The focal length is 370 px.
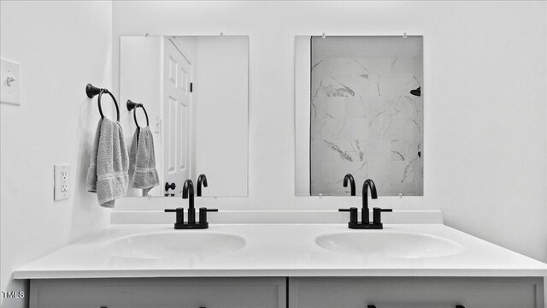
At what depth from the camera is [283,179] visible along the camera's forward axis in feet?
5.26

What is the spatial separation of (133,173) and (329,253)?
0.93 m

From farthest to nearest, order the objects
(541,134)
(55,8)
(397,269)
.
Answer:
(541,134), (55,8), (397,269)

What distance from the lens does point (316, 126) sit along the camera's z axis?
160 cm

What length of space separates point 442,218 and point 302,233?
2.10ft

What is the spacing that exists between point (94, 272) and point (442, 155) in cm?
138

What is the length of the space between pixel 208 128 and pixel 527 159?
136 cm

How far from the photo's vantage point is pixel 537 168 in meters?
1.58

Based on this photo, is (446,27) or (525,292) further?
(446,27)

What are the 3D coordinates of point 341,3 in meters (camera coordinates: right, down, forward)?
(0.30, -0.65, 1.62)

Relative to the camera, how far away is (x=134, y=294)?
3.19ft

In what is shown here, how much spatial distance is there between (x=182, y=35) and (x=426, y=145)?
1159 millimetres

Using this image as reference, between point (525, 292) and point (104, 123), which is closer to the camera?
point (525, 292)

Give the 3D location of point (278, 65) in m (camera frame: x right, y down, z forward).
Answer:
(0.02, -0.38, 1.61)

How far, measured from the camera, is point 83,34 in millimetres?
1333

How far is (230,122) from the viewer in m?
1.59

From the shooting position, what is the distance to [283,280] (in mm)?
972

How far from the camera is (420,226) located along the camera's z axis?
5.03ft

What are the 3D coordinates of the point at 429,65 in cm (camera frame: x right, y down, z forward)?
(67, -38, 161)

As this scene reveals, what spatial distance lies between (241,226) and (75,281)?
0.68m

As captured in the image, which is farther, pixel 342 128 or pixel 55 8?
pixel 342 128

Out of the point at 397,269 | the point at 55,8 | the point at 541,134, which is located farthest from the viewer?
the point at 541,134

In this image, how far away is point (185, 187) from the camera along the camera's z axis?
1.44 m
